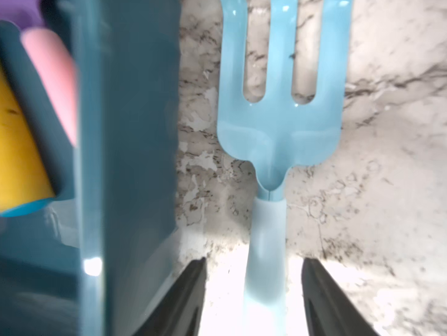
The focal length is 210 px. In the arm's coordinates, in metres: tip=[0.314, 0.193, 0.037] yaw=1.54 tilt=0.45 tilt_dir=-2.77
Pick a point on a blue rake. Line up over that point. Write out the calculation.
Blue rake: pixel (280, 132)
Spot straight below the gripper: (252, 261)
Error right in the picture ≈ 0.012 m
Error up in the picture ≈ 0.061 m
Picture right, in the arm's axes = (cos(yaw), sin(yaw)) = (cos(1.54), sin(1.54)) = (0.031, 1.000)
Picture up, in the arm's axes = (-sin(yaw), cos(yaw)) = (-1.000, 0.031)
Move = error right × picture right + error up × picture up = 0.012 × (0.031, 1.000) + 0.061 × (-1.000, 0.031) = (-0.061, 0.014) m
New position = tip + move = (0.314, 0.193) + (-0.061, 0.014) = (0.253, 0.207) m
Distance to move = √((-0.061)² + 0.014²) = 0.063 m
Lined up already (within 0.02 m)? 0.063 ≥ 0.02, so no
